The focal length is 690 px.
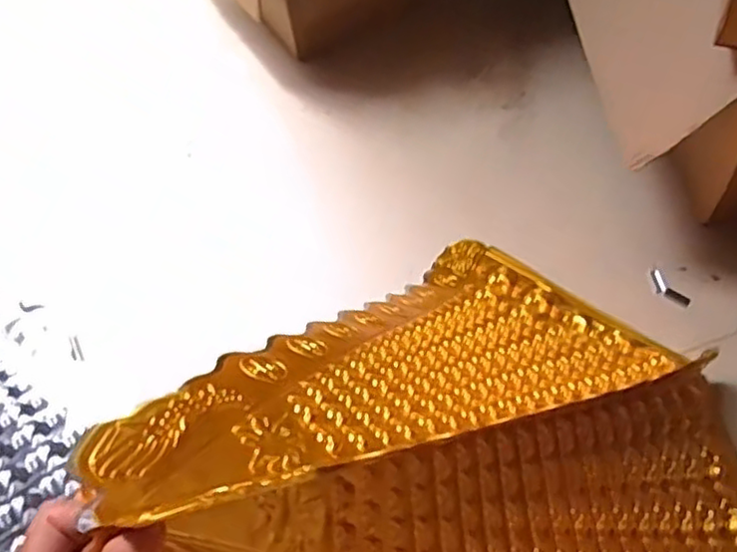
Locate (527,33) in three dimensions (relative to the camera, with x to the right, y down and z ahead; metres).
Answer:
(0.266, -0.408, 1.138)

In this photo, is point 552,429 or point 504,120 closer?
point 552,429

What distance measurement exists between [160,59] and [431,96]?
47.1cm

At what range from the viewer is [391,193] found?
3.464 feet

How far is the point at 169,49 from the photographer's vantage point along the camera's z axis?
1.215m

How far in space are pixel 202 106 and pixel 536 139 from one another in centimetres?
54.2

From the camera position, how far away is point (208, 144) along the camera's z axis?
3.603 feet

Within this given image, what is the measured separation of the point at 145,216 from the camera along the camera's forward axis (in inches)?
41.29

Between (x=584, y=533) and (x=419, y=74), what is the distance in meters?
0.829

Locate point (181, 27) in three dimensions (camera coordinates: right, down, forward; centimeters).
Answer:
(-33.5, -44.6, 125.5)

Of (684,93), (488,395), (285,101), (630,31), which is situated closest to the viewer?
(488,395)

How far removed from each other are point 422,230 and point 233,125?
0.356 meters

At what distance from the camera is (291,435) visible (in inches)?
16.49

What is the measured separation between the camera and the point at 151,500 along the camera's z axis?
344 mm

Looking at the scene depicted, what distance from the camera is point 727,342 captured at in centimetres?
84.0

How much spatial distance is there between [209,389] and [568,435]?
327mm

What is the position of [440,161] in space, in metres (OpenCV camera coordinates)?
(0.114, -0.181, 1.083)

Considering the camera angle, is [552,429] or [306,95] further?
[306,95]

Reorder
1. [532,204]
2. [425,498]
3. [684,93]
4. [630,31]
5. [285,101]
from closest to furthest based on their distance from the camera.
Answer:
[425,498] < [684,93] < [630,31] < [532,204] < [285,101]

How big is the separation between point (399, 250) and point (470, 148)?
21.4 cm

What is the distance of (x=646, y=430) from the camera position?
678 mm

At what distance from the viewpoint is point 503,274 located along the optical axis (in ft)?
2.986

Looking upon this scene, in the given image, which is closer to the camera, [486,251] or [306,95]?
[486,251]
